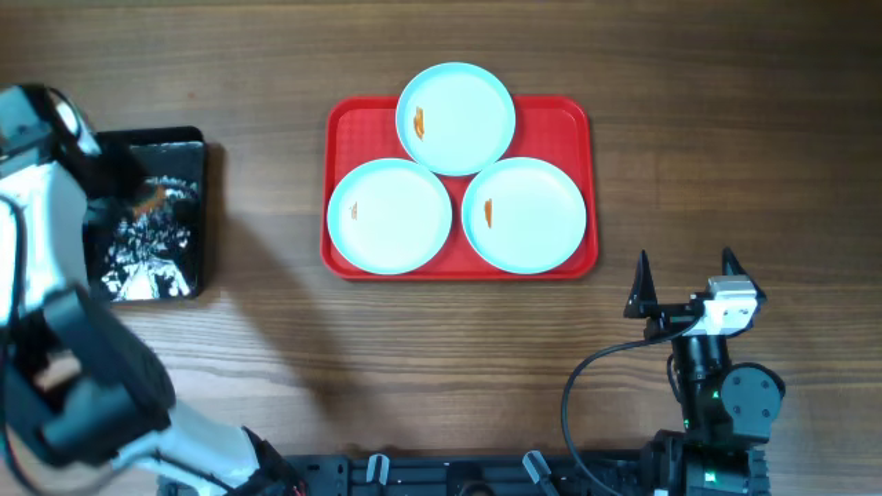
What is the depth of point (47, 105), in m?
0.661
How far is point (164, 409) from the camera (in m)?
0.505
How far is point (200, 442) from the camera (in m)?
0.578
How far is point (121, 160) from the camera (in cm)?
75.6
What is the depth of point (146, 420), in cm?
48.7
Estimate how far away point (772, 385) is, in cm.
59.3
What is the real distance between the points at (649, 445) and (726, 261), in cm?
23.3
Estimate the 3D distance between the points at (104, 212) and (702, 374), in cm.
71.7
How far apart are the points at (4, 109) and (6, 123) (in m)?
0.014
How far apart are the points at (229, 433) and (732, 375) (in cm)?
50.9
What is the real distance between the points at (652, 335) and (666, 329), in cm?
2.6
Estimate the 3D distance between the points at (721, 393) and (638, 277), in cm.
18.6
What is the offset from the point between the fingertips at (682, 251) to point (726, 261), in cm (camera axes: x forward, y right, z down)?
-0.9, 4.8, 1.1
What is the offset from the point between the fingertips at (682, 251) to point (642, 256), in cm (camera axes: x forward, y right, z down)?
-1.2, -5.1, 0.6
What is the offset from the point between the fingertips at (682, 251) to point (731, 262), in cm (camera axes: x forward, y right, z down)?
-2.0, 4.8, 1.3
